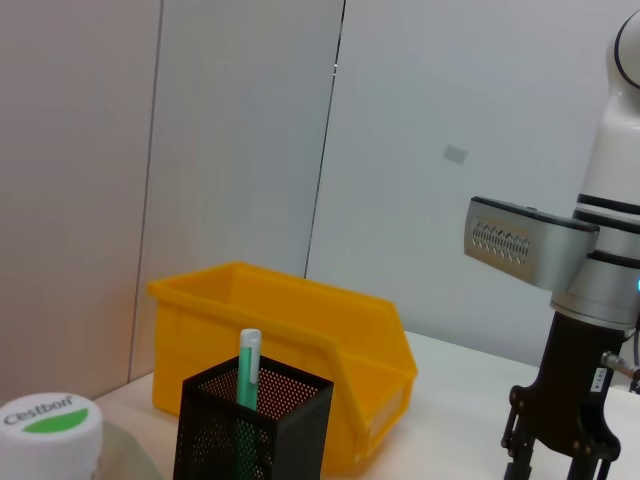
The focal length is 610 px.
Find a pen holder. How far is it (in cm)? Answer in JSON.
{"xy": [250, 429], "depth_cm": 35.8}
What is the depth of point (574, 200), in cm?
83.2
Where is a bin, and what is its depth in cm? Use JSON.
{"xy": [299, 329], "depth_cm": 47.5}
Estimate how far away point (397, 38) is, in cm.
88.0
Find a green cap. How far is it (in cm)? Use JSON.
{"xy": [50, 423], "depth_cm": 18.4}
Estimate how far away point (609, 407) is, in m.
0.722
